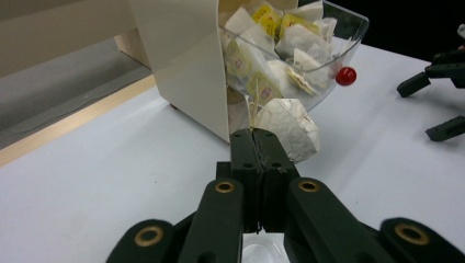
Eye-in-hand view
Q1. Give me the depth of the red knob.
A1. 208 millimeters

Q2. Hey, how wide's the red knob?
A2. 17 millimeters

